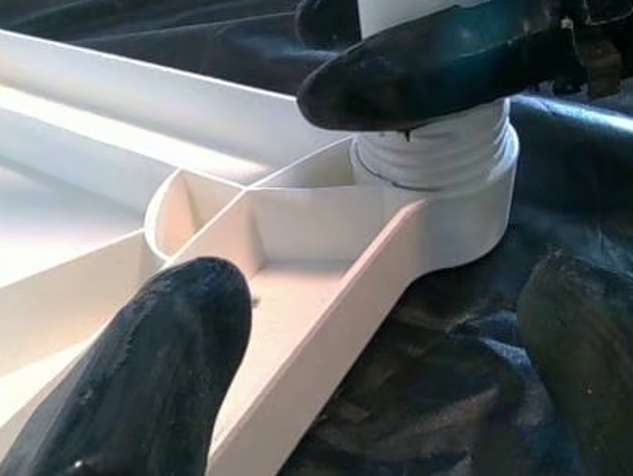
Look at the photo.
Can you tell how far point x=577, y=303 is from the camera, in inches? 3.3 in
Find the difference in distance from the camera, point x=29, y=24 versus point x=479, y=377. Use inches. 9.1 in
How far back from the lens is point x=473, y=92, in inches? 6.4 in
